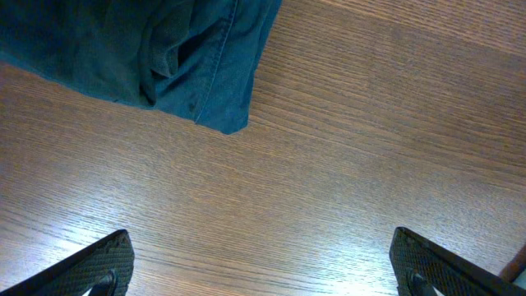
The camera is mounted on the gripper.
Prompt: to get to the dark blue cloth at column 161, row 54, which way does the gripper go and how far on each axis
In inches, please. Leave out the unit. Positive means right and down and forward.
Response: (-2.3, -2.1, +3.6)

